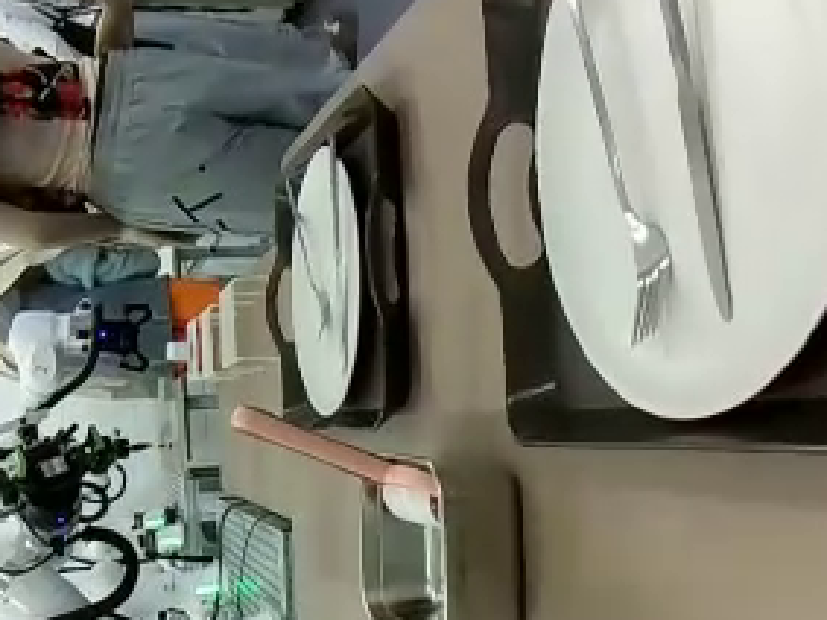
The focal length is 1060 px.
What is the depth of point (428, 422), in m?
0.810
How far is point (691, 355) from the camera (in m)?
0.442
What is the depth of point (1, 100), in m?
1.782
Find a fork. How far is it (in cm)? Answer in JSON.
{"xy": [647, 241], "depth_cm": 48.1}
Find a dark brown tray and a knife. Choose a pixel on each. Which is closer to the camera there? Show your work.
Dark brown tray: at (360, 133), depth ≈ 91.0 cm
Knife: at (699, 147), depth ≈ 43.9 cm
Depths: 43.9 < 91.0
Closer: knife
